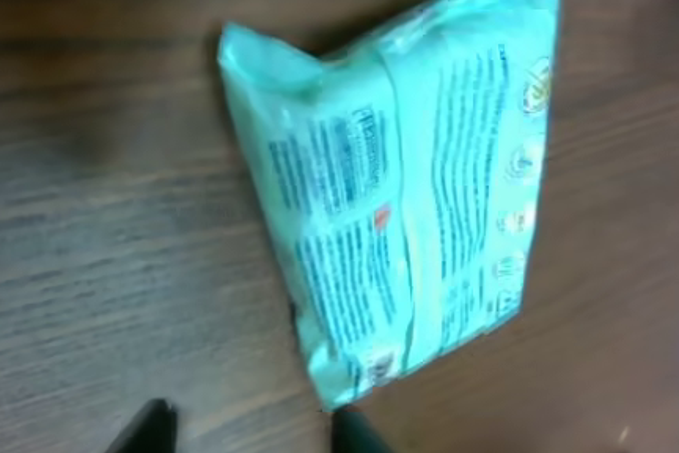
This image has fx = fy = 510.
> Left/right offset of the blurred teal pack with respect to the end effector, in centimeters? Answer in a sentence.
Relative to the jaws, the side-to-side position of the blurred teal pack is 3.5 centimetres to the right.
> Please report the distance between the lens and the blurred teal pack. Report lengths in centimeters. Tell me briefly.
The blurred teal pack sits 12.2 centimetres from the camera.
